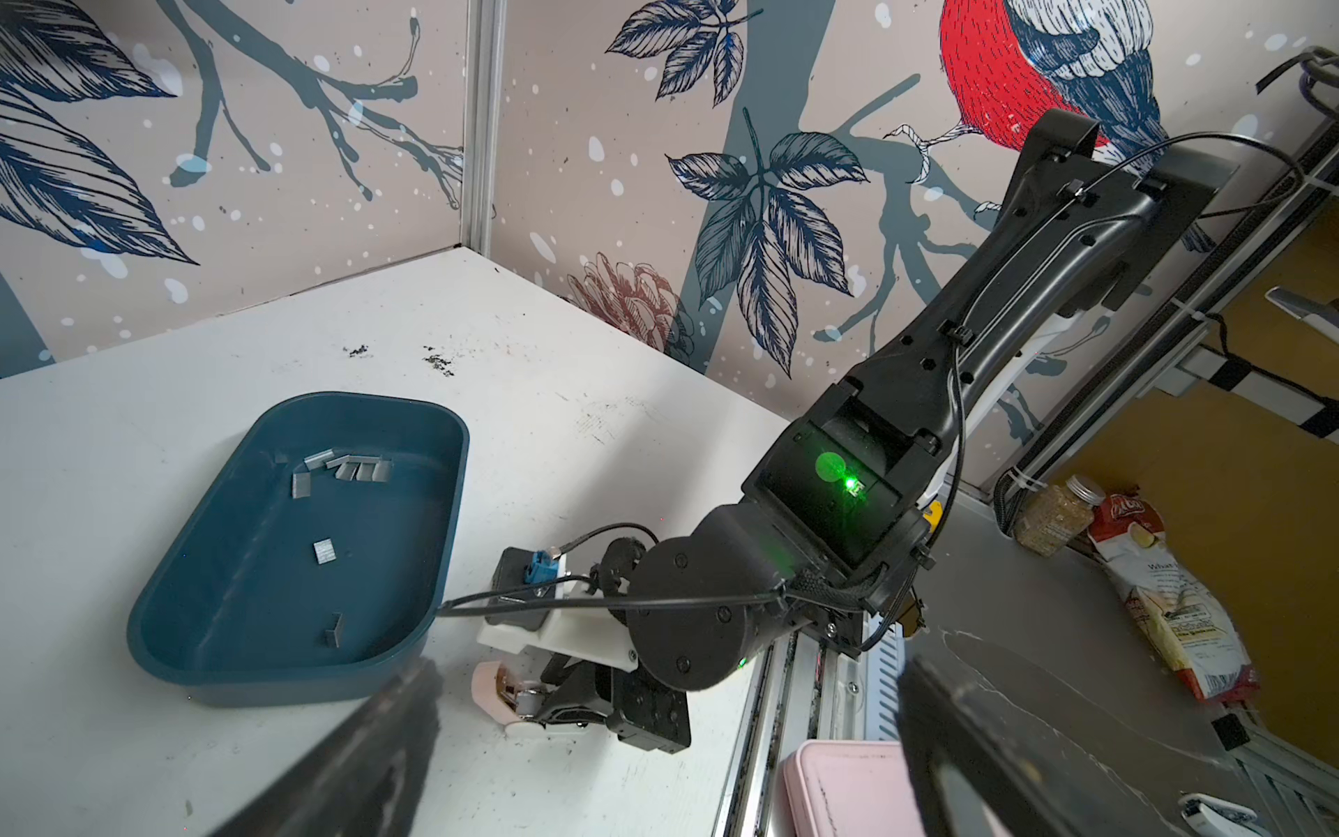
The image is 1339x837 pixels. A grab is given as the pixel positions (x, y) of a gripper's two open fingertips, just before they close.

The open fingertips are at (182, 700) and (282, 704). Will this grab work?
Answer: No

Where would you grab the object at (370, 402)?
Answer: [[436, 506], [481, 513]]

